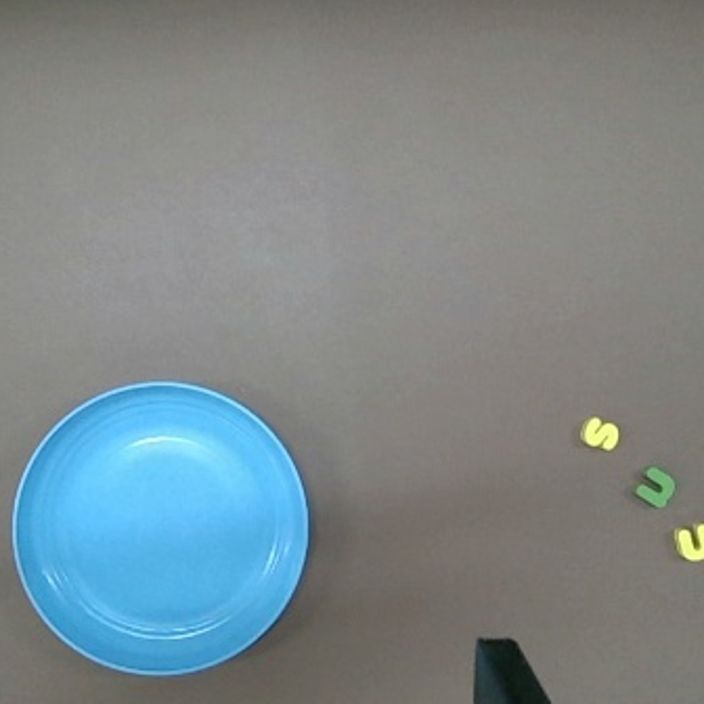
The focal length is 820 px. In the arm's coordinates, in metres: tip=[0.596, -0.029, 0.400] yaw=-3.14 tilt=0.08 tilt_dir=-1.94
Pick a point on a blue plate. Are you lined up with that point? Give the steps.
Blue plate: pixel (160, 516)
Where the gripper would land: (260, 431)
Error right in the image ≈ -0.071 m
Error up in the image ≈ -0.060 m
Image right, in the arm's axes = (cos(yaw), sin(yaw)) = (cos(-3.14), sin(-3.14)) = (-1.000, -0.002)
Image up, in the arm's axes = (-sin(yaw), cos(yaw)) = (0.002, -1.000)
Move = error right * image right + error up * image up = -0.071 * (-1.000, -0.002) + (-0.060) * (0.002, -1.000) = (0.071, 0.060) m
New position = tip + move = (0.596, -0.029) + (0.071, 0.060) = (0.667, 0.031) m
Distance to move = sqrt(0.071^2 + 0.060^2) = 0.093 m
Lined up (within 0.02 m)? 0.093 >= 0.02, so no
